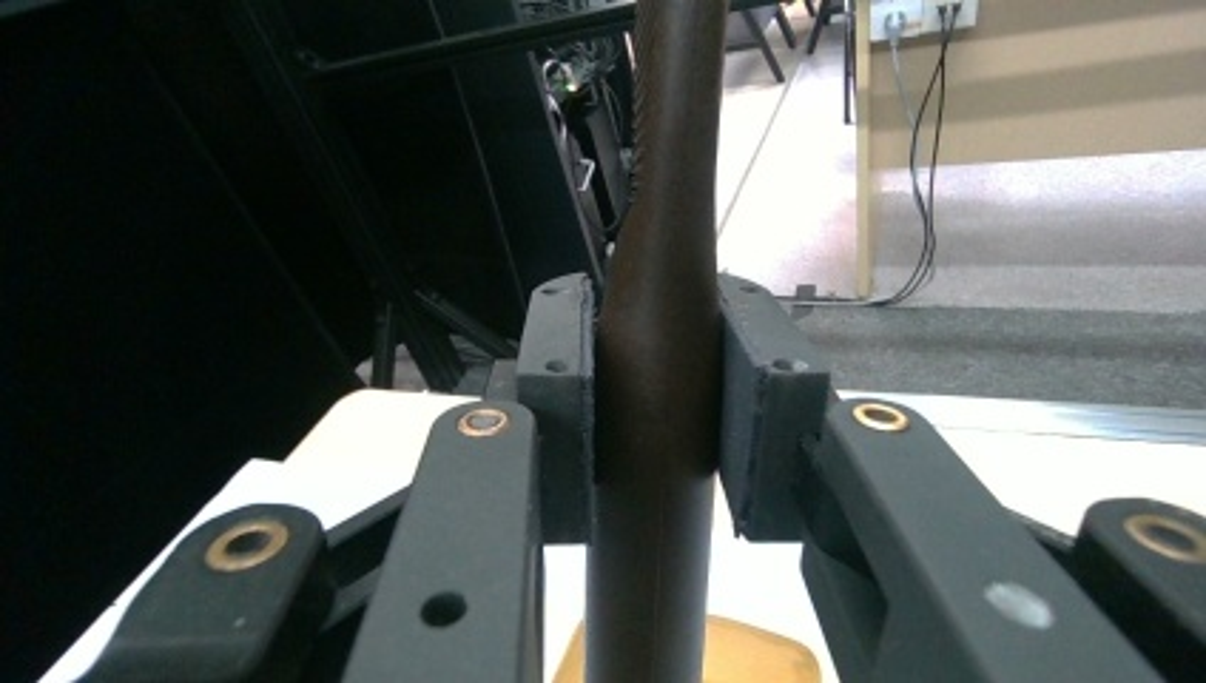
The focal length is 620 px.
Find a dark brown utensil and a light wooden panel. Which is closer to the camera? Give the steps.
Dark brown utensil: at (661, 354), depth: about 9.2 cm
Light wooden panel: at (1050, 72), depth: about 105.7 cm
Compare the depths: 9.2 < 105.7
Closer to the camera: dark brown utensil
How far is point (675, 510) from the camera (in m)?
0.096
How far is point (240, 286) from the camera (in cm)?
112.2
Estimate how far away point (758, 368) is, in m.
0.080
